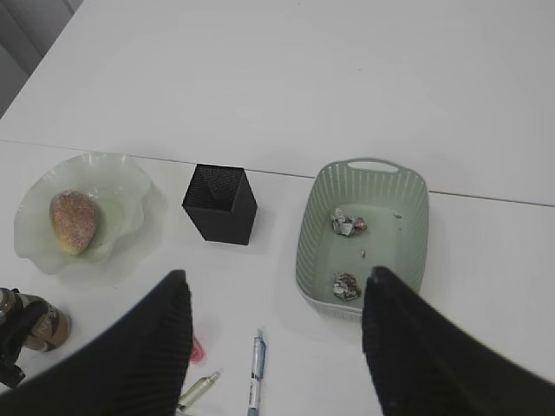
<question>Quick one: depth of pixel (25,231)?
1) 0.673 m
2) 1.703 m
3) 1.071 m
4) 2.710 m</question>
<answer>1</answer>
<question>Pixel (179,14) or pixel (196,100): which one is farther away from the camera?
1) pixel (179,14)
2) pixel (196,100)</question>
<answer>1</answer>
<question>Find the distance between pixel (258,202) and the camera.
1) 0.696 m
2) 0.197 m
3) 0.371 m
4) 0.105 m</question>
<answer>1</answer>
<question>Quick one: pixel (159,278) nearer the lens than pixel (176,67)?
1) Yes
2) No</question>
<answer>1</answer>
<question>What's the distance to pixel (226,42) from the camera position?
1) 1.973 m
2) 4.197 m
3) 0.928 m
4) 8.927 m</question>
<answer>3</answer>
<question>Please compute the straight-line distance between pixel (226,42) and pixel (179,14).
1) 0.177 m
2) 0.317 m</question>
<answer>1</answer>
